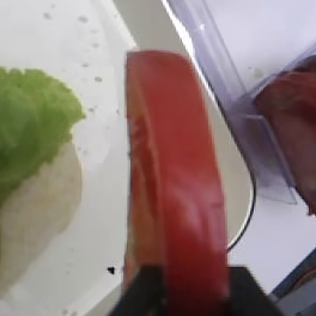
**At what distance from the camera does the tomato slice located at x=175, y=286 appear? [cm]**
Approx. 10 cm

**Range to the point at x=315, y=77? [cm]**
Approx. 25 cm

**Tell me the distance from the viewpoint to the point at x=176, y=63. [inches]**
Approx. 5 in

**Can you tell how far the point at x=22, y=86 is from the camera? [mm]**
Approx. 209 mm

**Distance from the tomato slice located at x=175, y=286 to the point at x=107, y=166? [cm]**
Approx. 16 cm

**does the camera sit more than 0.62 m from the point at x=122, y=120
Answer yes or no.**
No

